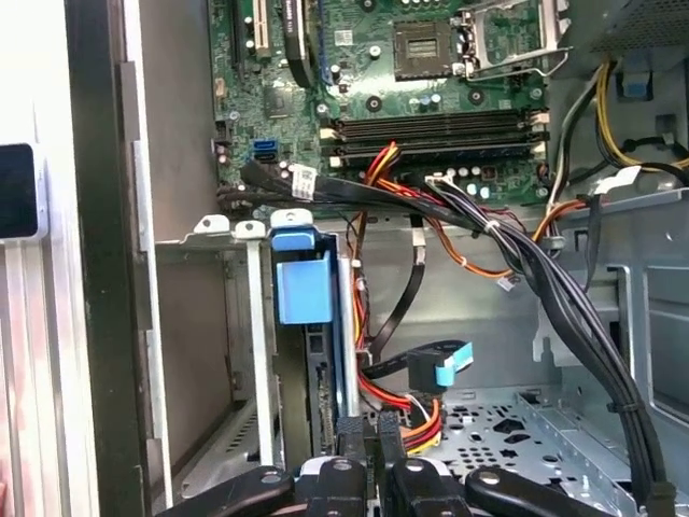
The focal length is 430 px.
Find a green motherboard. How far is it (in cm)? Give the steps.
Location: (389, 81)
Edge pixels: (214, 102), (546, 102)
Size in the image = 546 - 214 = 332 px
True size ≈ 24.5 cm
Distance from the camera = focal length · true size / size in the image = 430 · 24.5 / 332 = 31.7 cm
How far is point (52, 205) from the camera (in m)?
0.345
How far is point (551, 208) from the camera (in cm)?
29.5
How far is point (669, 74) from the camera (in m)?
0.314
